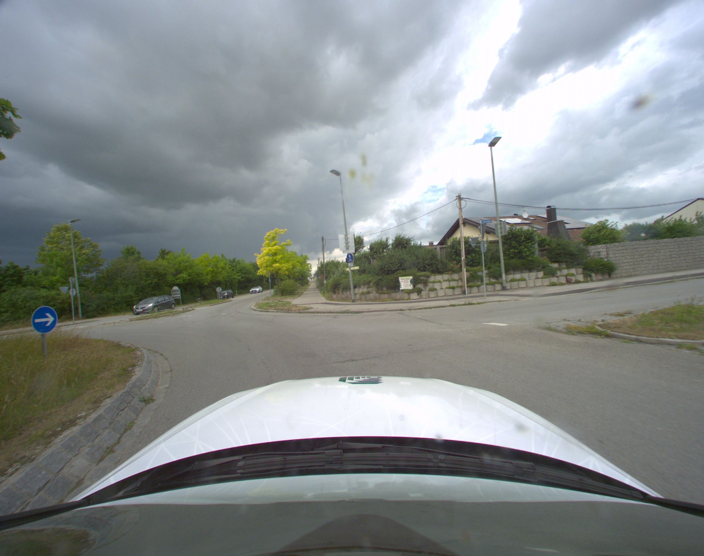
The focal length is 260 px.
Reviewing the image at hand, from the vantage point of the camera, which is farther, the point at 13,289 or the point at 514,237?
the point at 13,289

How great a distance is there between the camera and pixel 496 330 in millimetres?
6374

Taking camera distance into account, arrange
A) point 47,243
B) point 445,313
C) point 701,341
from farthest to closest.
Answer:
point 47,243, point 445,313, point 701,341

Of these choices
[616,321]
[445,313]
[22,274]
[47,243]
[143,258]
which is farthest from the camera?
[143,258]

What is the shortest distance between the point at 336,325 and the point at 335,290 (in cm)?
1177

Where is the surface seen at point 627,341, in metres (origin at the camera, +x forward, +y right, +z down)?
(4.87, 5.01, 1.18)

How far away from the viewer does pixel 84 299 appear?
2271cm

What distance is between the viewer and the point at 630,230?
59.5 ft

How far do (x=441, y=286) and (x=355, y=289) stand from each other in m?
6.30

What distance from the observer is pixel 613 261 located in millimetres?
15631

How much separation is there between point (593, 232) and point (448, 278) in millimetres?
10355

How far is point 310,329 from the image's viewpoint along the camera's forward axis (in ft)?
28.1

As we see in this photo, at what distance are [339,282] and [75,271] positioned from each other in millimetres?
23349

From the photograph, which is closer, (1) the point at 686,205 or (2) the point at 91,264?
(2) the point at 91,264

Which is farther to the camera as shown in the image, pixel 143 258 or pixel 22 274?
pixel 143 258

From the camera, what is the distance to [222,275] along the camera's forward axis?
45.3 meters

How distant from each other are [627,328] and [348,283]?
50.1 ft

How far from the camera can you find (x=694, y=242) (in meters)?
17.5

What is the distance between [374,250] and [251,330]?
11258 mm

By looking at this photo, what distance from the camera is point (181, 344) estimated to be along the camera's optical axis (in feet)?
24.7

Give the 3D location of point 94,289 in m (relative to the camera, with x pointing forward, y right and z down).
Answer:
(27.61, -27.49, 1.33)

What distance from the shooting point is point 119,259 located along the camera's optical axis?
93.9ft

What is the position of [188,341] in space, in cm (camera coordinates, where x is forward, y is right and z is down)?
(794, -508, 193)
